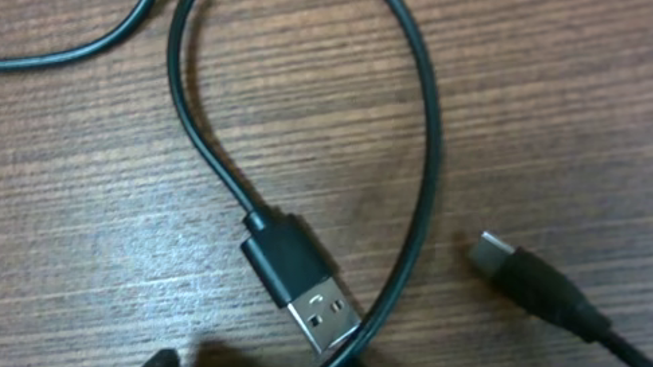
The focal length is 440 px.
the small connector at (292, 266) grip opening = 1.5cm.
